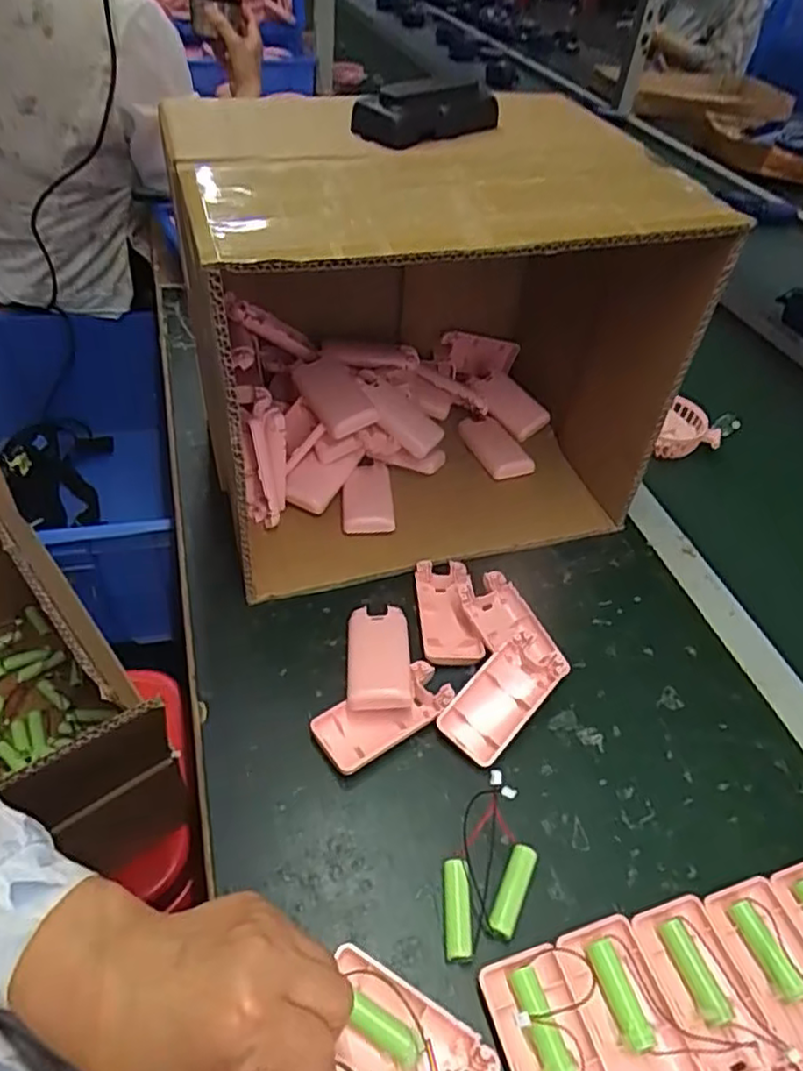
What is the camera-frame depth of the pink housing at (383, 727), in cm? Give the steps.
Edges: (330, 762), (450, 684)
True span parallel to the image plane ≈ 9.9 cm
Span in pixels = √((450 - 330)² + (762 - 684)²) = 143 px
Focal length ≈ 680 px
Depth = focal length · true span / span in pixels = 680 · 9.9 / 143 = 47.1 cm
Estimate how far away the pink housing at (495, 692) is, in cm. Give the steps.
Edges: (553, 643), (461, 752)
True span parallel to the image plane ≈ 10.0 cm
Span in pixels = √((553 - 461)² + (752 - 643)²) = 143 px
Depth = focal length · true span / span in pixels = 680 · 10.0 / 143 = 47.6 cm
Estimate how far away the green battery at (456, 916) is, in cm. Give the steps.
Edges: (455, 857), (459, 962)
True span parallel to the image plane ≈ 5.9 cm
Span in pixels = √((459 - 455)² + (962 - 857)²) = 105 px
Depth = focal length · true span / span in pixels = 680 · 5.9 / 105 = 38.2 cm
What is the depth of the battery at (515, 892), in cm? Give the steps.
Edges: (528, 845), (498, 937)
True span parallel to the image plane ≈ 5.6 cm
Span in pixels = √((528 - 498)² + (937 - 845)²) = 97 px
Depth = focal length · true span / span in pixels = 680 · 5.6 / 97 = 39.3 cm
